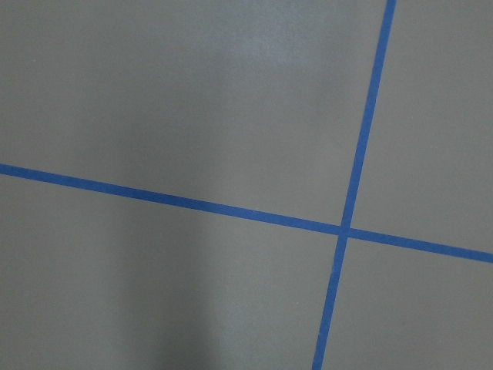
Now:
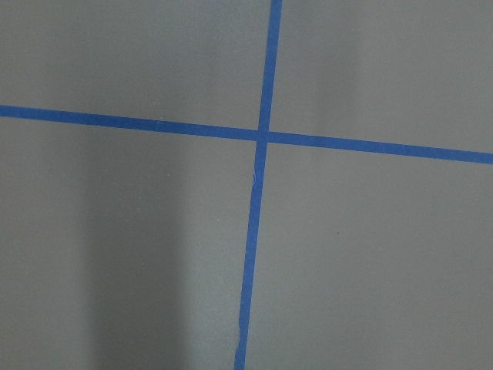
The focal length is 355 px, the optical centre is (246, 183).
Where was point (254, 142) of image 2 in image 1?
[336, 236]
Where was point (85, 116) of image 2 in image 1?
[190, 201]
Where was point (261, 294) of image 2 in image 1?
out of view
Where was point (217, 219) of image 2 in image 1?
[296, 302]
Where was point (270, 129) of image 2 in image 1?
[352, 226]
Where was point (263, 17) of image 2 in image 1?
[354, 129]
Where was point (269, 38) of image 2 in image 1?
[358, 148]
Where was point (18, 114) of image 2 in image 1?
[131, 194]
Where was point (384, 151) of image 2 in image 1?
[450, 254]
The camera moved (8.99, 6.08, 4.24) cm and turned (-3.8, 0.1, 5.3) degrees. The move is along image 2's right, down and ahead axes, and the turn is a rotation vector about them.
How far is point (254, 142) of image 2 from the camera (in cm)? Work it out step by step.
Match in image 1: (336, 236)
Lens distortion: small
With the camera's turn undone = (336, 236) rotated by (3.8, -0.1, -5.3) degrees = (338, 204)
Disparity in x = 338 - 254 = 84 px
Pixels from centre = 338 - 246 = 92 px
Depth = (focal length × move right - pixels from centre × move ahead) / disparity = (355 × 8.99 - 92 × 4.24) / 84 = (3191.45 - 390.08) / 84 = 2801.37 / 84 = 33.3 cm
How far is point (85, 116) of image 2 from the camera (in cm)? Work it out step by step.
Match in image 1: (190, 201)
Lens distortion: small
With the camera's turn undone = (190, 201) rotated by (3.8, -0.1, -5.3) degrees = (190, 183)
Disparity in x = 190 - 85 = 105 px
Pixels from centre = 190 - 246 = -56 px
Depth = (focal length × move right - pixels from centre × move ahead) / disparity = (355 × 8.99 - (-56) × 4.24) / 105 = (3191.45 - (-237.44)) / 105 = 3428.89 / 105 = 32.7 cm
